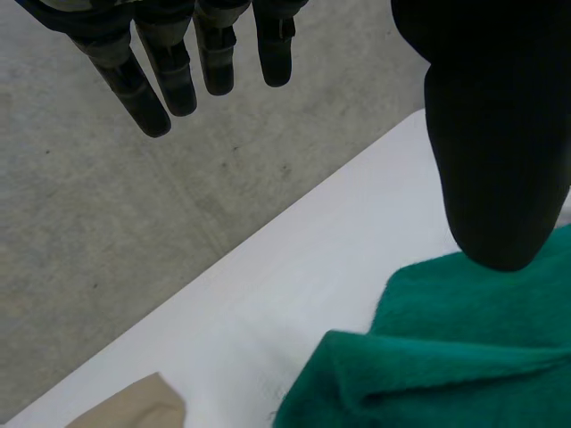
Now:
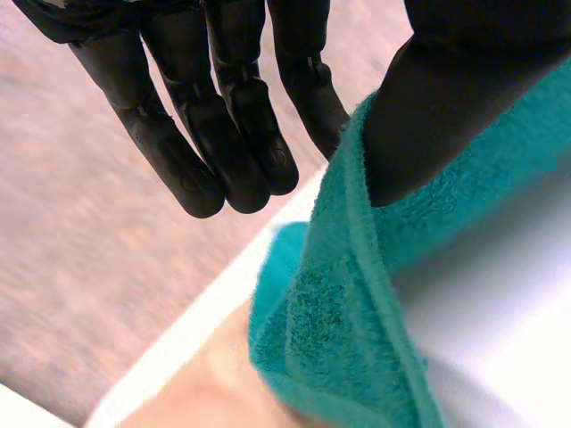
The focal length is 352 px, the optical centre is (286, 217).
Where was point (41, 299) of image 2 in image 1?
out of view
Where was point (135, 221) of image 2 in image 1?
[21, 291]
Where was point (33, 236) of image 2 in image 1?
out of view
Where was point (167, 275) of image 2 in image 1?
[46, 343]
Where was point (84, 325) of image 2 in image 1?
out of view
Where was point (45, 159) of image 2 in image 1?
out of view
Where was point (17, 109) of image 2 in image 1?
out of view
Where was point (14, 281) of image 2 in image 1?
out of view
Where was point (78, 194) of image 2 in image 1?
out of view
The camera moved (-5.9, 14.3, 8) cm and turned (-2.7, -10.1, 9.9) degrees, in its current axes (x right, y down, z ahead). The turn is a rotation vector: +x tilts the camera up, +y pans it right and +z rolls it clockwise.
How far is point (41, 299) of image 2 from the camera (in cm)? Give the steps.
Match in image 1: out of view, so can't triangulate
Depth by eye ≈ 49.1 cm
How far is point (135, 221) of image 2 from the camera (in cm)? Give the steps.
Match in image 1: (21, 291)
Lens distortion: small
Without the rotation = (21, 291) rotated by (2.7, 10.1, -9.9) degrees = (122, 302)
Shift in y = 302 - 221 = 81 px
Pixels from centre = 302 - 217 = 85 px
Depth = (focal length · move down - pixels from centre · move ahead) / shift = (352 · 14.3 - 85 · 8) / 81 = (5033.6 - 680) / 81 = 4353.6 / 81 = 53.7 cm
